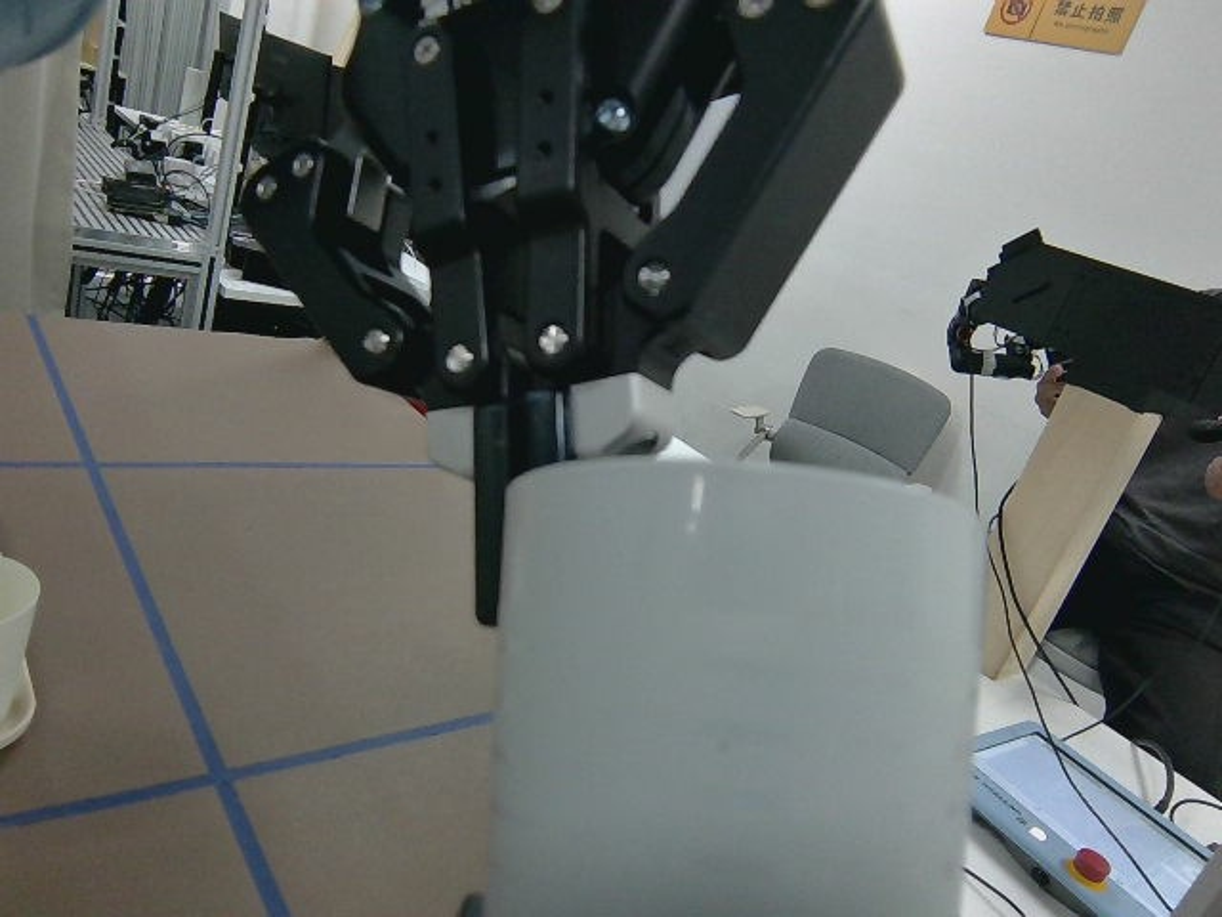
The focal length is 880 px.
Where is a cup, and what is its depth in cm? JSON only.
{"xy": [736, 711], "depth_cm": 10.6}
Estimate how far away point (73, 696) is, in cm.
53.4
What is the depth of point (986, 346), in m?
1.26
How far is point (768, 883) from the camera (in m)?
0.10
